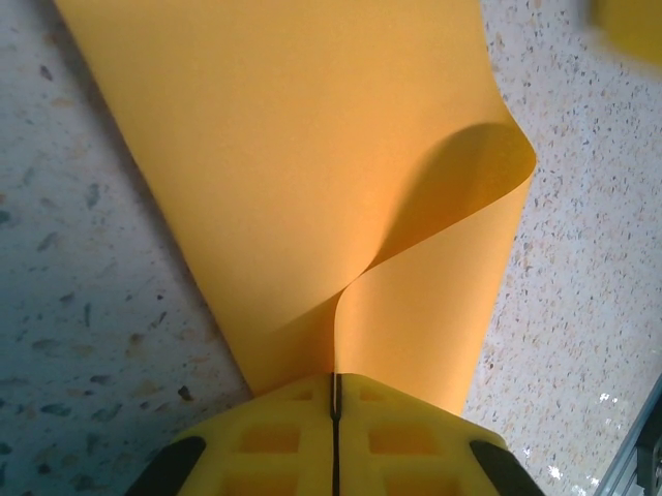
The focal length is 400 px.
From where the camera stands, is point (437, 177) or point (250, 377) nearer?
point (250, 377)

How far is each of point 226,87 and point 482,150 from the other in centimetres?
7.5

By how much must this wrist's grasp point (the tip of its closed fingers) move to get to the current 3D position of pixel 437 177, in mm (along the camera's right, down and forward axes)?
(26, -52, 9)

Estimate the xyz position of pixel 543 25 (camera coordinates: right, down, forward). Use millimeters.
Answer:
(68, -71, 127)

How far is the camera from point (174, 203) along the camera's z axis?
0.065 meters

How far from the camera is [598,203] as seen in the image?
0.582 ft

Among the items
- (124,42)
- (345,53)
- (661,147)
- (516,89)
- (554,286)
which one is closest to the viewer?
(124,42)

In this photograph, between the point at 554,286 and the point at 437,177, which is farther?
the point at 554,286

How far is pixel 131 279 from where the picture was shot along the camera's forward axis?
6.6 cm

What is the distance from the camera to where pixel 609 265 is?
0.198 meters

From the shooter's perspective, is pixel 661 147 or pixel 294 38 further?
pixel 661 147

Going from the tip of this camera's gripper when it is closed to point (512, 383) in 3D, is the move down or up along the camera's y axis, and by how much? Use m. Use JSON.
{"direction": "down", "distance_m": 0.019}

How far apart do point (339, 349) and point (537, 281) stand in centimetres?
10.1

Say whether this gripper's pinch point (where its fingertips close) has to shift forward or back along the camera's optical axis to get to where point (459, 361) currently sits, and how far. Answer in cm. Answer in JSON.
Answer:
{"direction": "forward", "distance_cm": 2.3}

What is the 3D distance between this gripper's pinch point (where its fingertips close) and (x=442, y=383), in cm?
3.6

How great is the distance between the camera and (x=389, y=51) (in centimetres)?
8.6

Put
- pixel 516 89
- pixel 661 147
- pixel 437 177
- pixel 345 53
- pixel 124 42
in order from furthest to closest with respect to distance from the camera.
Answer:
pixel 661 147 > pixel 516 89 > pixel 437 177 > pixel 345 53 > pixel 124 42

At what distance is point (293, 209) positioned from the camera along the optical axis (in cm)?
7.7

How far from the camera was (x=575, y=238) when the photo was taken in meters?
0.169

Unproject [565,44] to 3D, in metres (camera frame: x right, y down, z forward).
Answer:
(0.081, -0.070, 0.138)

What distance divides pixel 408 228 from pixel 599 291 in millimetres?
152

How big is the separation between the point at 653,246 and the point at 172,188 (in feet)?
0.909

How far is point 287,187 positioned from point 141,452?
55 millimetres

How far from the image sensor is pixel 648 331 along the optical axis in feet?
0.853

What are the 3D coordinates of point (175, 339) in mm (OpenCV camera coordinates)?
(-28, 17, 72)

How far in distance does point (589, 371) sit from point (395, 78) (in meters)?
0.196

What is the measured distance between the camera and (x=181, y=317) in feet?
0.237
